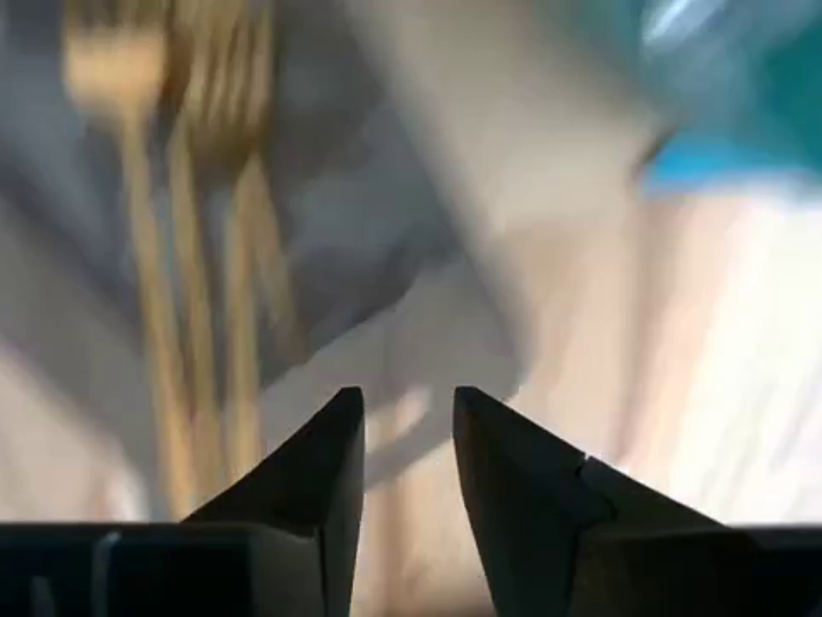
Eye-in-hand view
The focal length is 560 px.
<question>Give the fingertip-relative position of the gold fork at <115, 28>, gripper frame. Answer in cm. Count left and down and forward as positive.</question>
<answer>7.8, -7.6, 7.0</answer>
